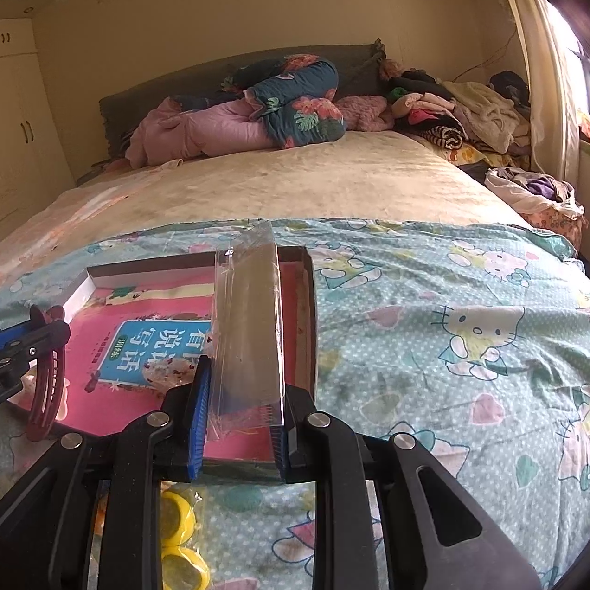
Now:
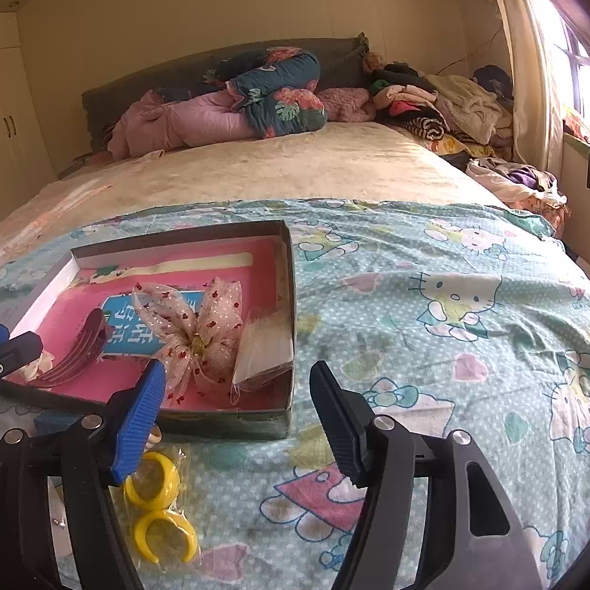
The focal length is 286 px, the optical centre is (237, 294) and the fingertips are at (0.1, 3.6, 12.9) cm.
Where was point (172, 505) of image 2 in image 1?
[186, 542]
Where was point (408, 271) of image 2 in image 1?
[432, 304]
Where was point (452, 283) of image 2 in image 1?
[474, 316]
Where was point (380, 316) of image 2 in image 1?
[402, 353]
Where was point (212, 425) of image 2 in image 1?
[228, 470]
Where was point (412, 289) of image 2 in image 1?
[435, 323]
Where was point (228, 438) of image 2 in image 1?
[243, 479]
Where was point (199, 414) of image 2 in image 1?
[214, 459]
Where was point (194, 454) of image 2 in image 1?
[210, 496]
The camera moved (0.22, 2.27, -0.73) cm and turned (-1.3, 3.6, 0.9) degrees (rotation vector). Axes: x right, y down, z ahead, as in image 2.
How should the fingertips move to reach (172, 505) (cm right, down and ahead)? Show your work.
Match in image 1: (186, 542)
Lens distortion: too large to triangulate
Depth by eye ≈ 12.1 cm
Right of the camera ≈ -3.5 cm
Down from the camera ≈ 11.5 cm
Offset = (right, down, depth) - fingertips = (-3.5, 11.5, 12.1) - (0.1, 3.6, 12.9) = (-3.6, 7.9, -0.8) cm
If I closed now, would that point be between the fingertips? no
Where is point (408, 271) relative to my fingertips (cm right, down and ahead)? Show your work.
Match in image 1: (432, 304)
Lens distortion: too large to triangulate
Depth by eye ≈ 22.9 cm
Right of the camera ≈ 15.9 cm
Down from the camera ≈ -2.1 cm
Offset = (right, down, depth) - fingertips = (15.9, -2.1, 22.9) - (0.1, 3.6, 12.9) = (15.8, -5.7, 10.0) cm
If I closed now, would that point be between the fingertips? no
